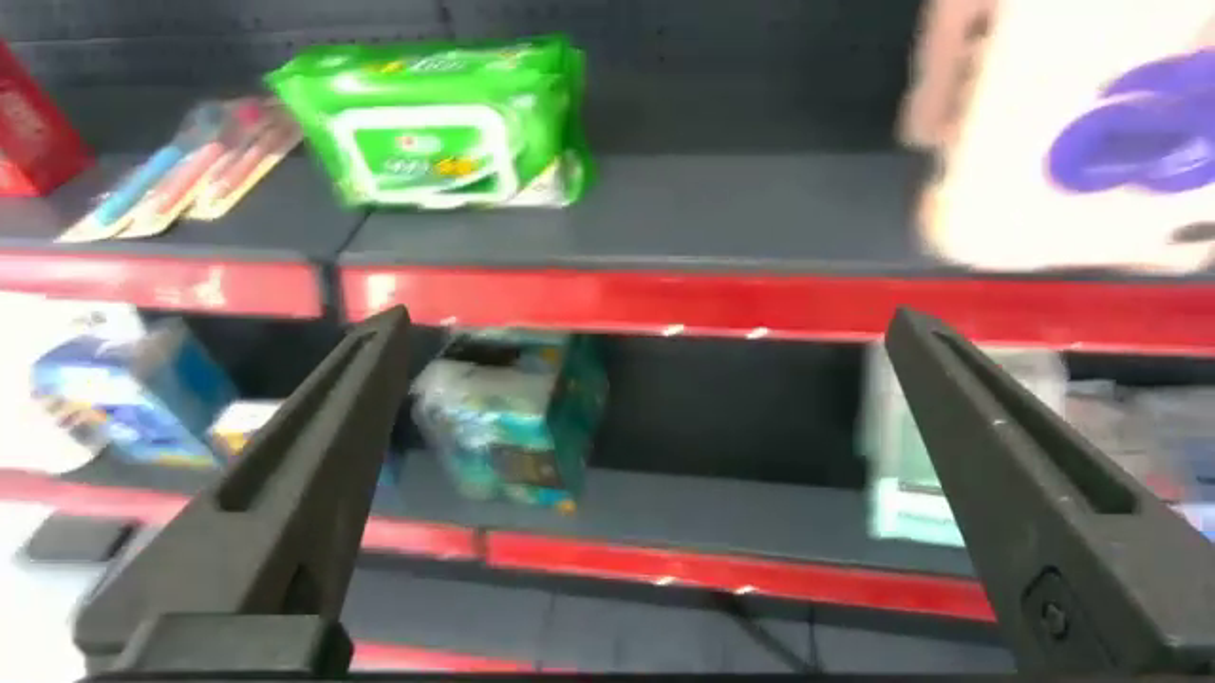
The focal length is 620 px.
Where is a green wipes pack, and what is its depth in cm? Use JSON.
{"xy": [428, 118], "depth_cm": 39.6}
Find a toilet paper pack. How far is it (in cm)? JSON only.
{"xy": [1083, 133], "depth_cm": 29.7}
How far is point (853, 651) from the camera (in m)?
0.908
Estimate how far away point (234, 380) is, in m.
0.822
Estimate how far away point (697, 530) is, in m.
0.685
